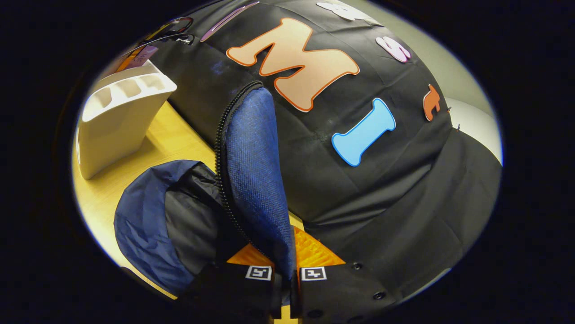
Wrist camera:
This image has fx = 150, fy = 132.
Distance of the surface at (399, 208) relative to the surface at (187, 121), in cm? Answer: 114.2 centimeters
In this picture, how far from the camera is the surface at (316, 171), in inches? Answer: 20.7 inches
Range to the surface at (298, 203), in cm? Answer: 58.9 centimeters
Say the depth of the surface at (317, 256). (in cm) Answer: 8.4 centimeters
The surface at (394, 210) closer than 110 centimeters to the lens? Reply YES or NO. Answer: YES
